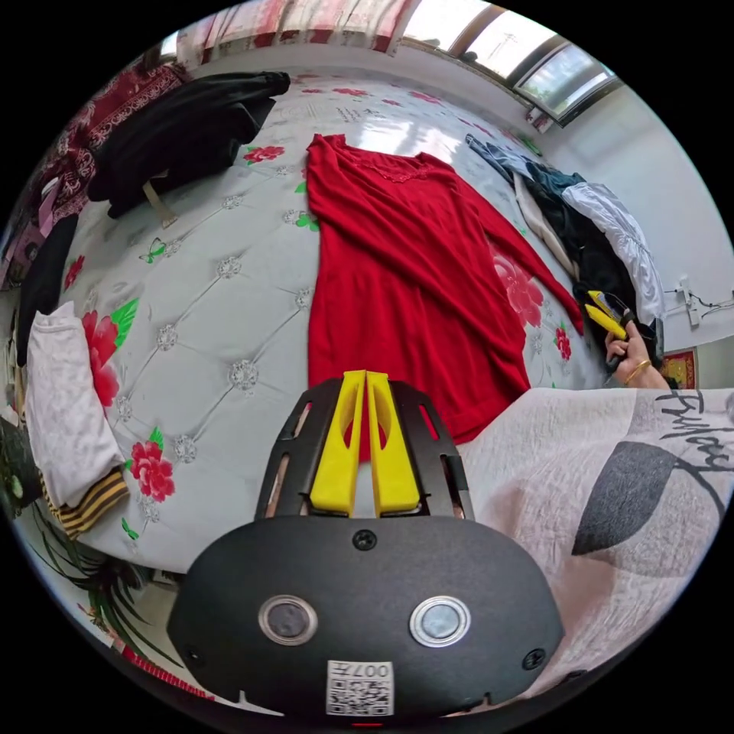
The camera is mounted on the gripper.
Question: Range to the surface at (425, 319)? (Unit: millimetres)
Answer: 300 mm

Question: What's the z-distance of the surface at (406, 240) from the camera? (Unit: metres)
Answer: 0.307 m

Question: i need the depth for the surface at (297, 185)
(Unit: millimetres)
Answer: 289 mm

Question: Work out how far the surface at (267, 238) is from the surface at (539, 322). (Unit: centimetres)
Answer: 55.7 cm

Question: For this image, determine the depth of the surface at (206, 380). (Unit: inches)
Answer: 8.8 in

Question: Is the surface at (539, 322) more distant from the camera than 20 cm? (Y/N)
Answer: Y

